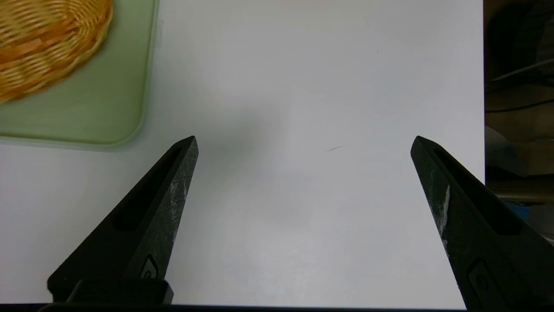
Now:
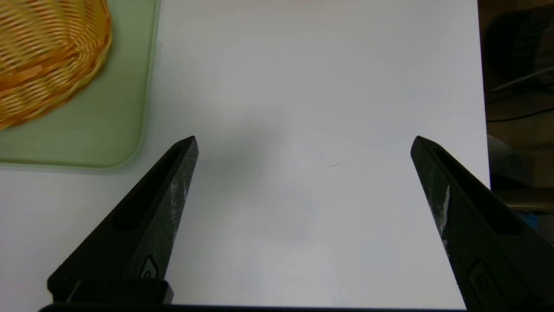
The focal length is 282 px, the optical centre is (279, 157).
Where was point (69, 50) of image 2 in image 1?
[69, 25]
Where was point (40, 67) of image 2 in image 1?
[39, 41]
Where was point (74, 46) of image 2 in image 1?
[74, 20]
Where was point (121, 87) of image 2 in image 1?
[122, 64]
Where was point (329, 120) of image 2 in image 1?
[329, 104]
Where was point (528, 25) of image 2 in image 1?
[532, 15]
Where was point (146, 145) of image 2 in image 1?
[147, 124]
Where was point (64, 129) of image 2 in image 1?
[65, 105]
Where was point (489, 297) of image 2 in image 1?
on the gripper
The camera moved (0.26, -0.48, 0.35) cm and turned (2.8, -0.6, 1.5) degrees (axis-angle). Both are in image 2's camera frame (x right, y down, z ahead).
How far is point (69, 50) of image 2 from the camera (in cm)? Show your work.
In image 1: (69, 25)
Lens distortion: small
Without the rotation = (69, 25) rotated by (-2.8, 0.6, -1.5) degrees = (75, 48)
Parallax in x = 75 - 69 = 6 px, too small to triangulate
Estimated depth ≈ 26.5 cm
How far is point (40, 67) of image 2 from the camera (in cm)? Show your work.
In image 1: (39, 41)
Lens distortion: small
Without the rotation = (39, 41) rotated by (-2.8, 0.6, -1.5) degrees = (46, 64)
Parallax in x = 46 - 40 = 6 px, too small to triangulate
Estimated depth ≈ 25.9 cm
